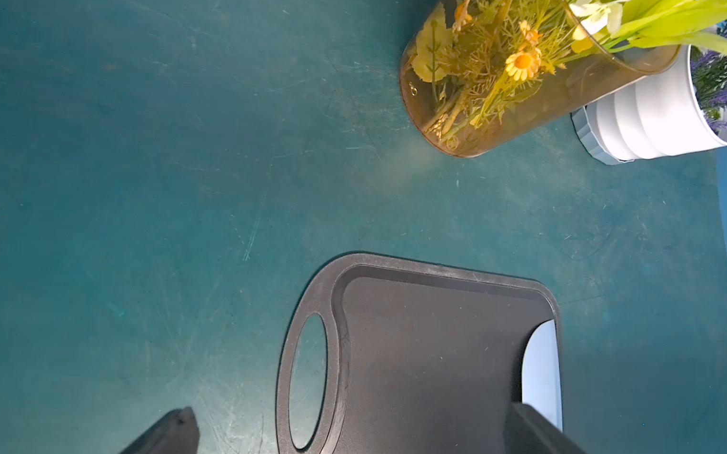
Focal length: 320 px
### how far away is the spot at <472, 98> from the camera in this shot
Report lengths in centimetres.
The spot at <472, 98> sits about 28.2 centimetres away.

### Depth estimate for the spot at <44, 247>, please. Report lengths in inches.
The camera is 7.9 inches from the spot at <44, 247>.

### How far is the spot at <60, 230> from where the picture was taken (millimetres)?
The depth is 206 millimetres.

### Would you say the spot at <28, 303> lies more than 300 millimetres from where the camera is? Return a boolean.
False

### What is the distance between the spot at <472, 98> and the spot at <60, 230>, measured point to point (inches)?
Straight line: 12.8 inches.

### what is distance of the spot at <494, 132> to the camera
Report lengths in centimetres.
Somewhere near 30.5 centimetres.

